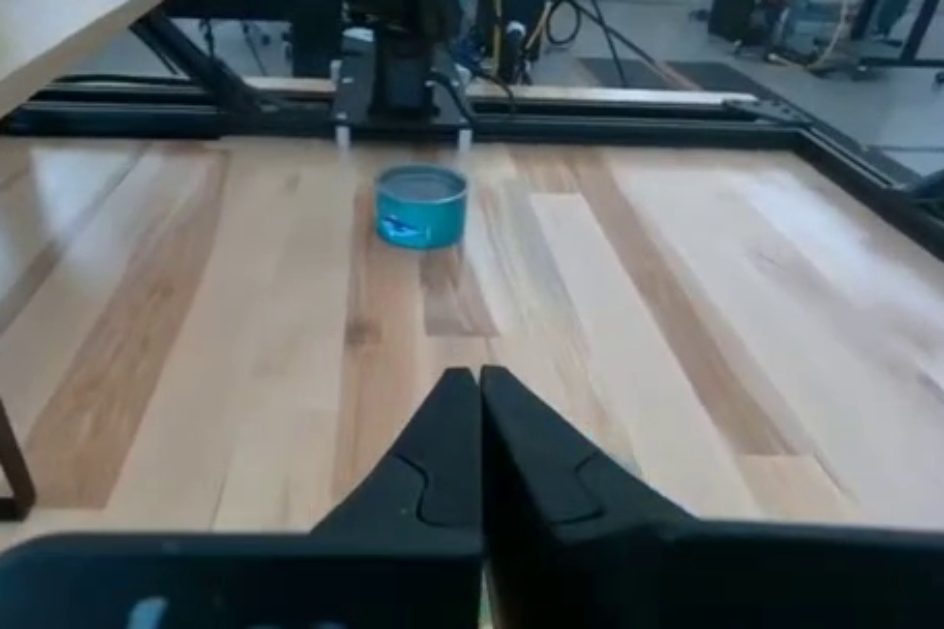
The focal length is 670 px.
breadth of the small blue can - 0.060 meters
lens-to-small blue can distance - 0.459 meters
